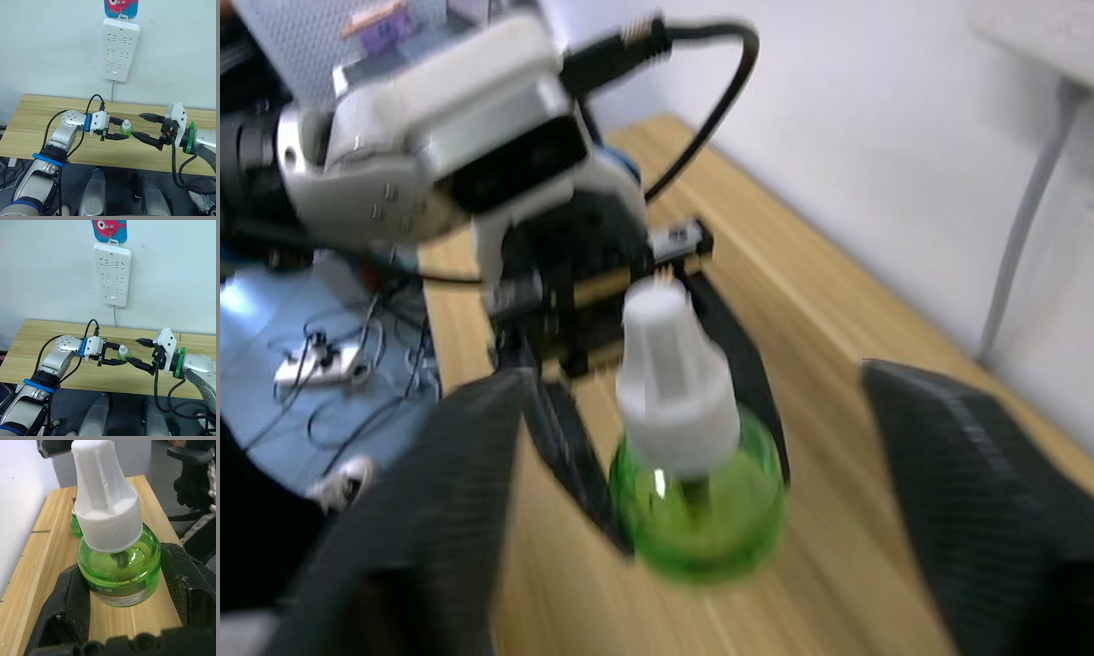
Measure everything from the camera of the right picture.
Q: Now find how far the bottle at 694,459 is from pixel 818,550.
A: 19 cm
Q: Now find how far pixel 726,186 is from pixel 708,395.
A: 40 cm
Q: Now find how far pixel 973,275 is from pixel 1068,170.
A: 9 cm
Q: Now find how far pixel 487,609 is from pixel 989,260.
A: 30 cm
